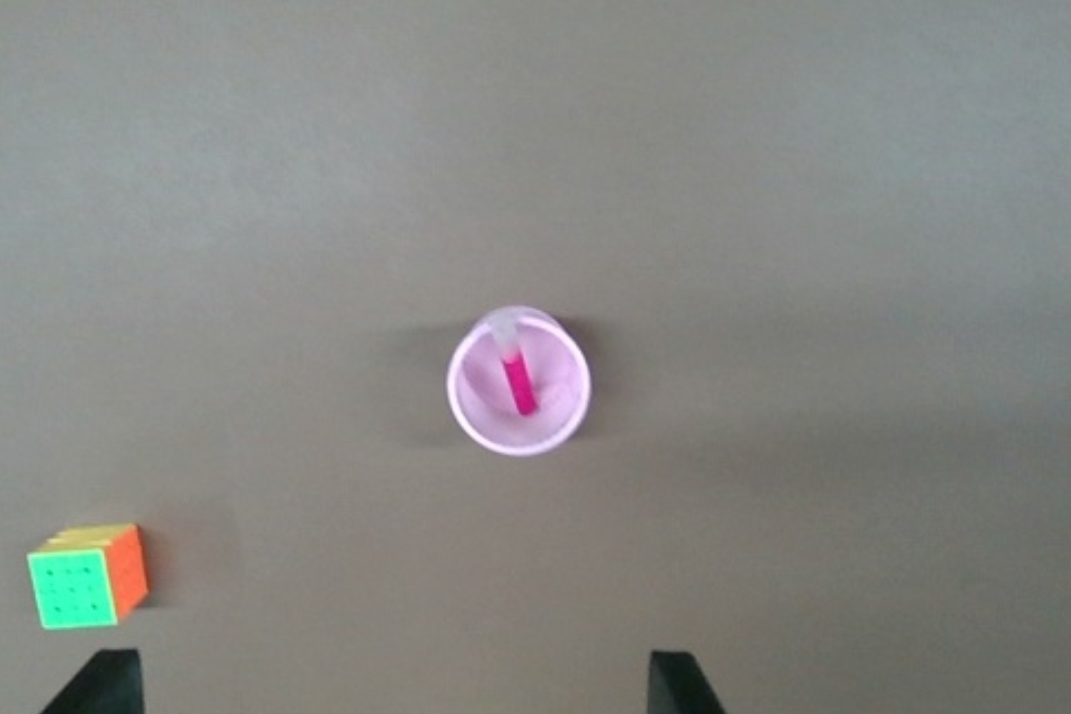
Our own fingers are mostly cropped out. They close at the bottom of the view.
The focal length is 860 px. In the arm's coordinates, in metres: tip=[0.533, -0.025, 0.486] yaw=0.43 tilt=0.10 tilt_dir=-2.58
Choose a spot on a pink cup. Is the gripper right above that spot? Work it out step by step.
Pink cup: pixel (511, 433)
Spot straight below the gripper: (499, 400)
Offset right in the picture ≈ 0.010 m
Offset up in the picture ≈ -0.017 m
Picture right, in the arm's axes = (cos(yaw), sin(yaw)) = (cos(0.43), sin(0.43)) = (0.909, 0.417)
Picture up, in the arm's axes = (-sin(yaw), cos(yaw)) = (-0.417, 0.909)
Move = offset right × picture right + offset up × picture up = 0.010 × (0.909, 0.417) + (-0.017) × (-0.417, 0.909) = (0.016, -0.011) m
New position = tip + move = (0.533, -0.025) + (0.016, -0.011) = (0.549, -0.036) m
Distance to move = √(0.016² + (-0.011)²) = 0.019 m
Lined up (within 0.02 m)? 0.019 < 0.02, so yes
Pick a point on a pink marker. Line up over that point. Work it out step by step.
Pink marker: pixel (504, 327)
Spot straight below the gripper: (499, 400)
Offset right in the picture ≈ 0.007 m
Offset up in the picture ≈ 0.057 m
Picture right, in the arm's axes = (cos(yaw), sin(yaw)) = (cos(0.43), sin(0.43)) = (0.909, 0.417)
Picture up, in the arm's axes = (-sin(yaw), cos(yaw)) = (-0.417, 0.909)
Move = offset right × picture right + offset up × picture up = 0.007 × (0.909, 0.417) + 0.057 × (-0.417, 0.909) = (-0.017, 0.055) m
New position = tip + move = (0.533, -0.025) + (-0.017, 0.055) = (0.516, 0.030) m
Distance to move = √((-0.017)² + 0.055²) = 0.058 m
Lined up to begin with (within 0.02 m)? 0.058 ≥ 0.02, so no
